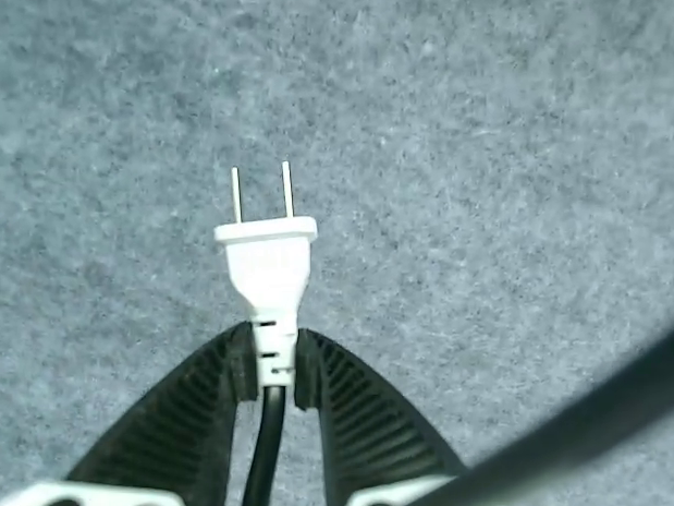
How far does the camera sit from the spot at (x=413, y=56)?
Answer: 181 millimeters
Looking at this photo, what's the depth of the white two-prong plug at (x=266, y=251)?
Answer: 122 millimeters
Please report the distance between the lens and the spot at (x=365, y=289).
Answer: 189 millimeters
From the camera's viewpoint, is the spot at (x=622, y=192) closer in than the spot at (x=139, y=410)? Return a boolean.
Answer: False
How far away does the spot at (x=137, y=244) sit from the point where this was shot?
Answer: 179 millimeters
